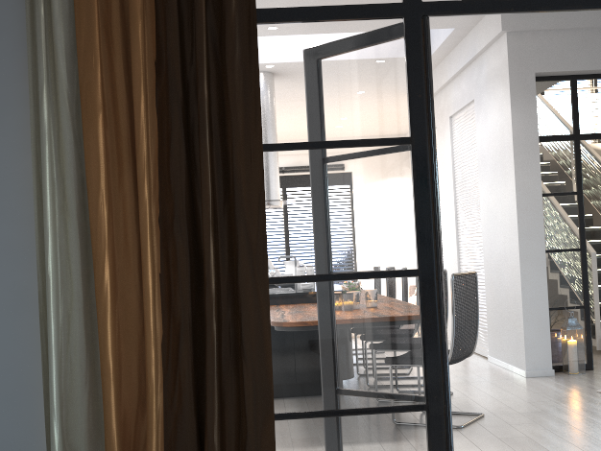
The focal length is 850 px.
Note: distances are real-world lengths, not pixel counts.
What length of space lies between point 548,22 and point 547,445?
4136 mm

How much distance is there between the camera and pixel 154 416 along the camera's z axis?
285cm

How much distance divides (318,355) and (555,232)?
5.06 m

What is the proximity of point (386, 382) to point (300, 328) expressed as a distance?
1.28 feet

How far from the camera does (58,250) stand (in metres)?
2.95

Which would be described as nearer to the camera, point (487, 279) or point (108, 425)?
point (108, 425)

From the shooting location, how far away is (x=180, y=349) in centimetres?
292

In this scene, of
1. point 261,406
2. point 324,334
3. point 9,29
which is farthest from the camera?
point 324,334

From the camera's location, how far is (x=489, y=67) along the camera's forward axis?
324 inches

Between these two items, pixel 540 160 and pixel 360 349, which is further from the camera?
pixel 540 160

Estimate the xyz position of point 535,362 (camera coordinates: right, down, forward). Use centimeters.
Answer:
(208, 121, 753)

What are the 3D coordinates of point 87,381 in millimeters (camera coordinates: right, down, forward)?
(-738, 541, 2935)

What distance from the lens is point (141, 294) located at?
2.95m

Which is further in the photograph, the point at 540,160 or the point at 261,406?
the point at 540,160

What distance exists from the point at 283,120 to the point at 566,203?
515 centimetres

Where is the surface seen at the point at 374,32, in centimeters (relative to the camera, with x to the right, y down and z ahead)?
(29, -75, 333)

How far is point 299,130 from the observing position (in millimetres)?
3300

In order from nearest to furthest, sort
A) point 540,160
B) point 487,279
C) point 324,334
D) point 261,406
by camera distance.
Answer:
1. point 261,406
2. point 324,334
3. point 540,160
4. point 487,279

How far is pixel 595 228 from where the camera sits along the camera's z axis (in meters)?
10.9

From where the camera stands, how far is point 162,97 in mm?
2979

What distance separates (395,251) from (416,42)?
2.68 ft

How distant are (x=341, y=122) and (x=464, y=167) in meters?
6.39

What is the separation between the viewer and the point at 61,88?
2967 millimetres
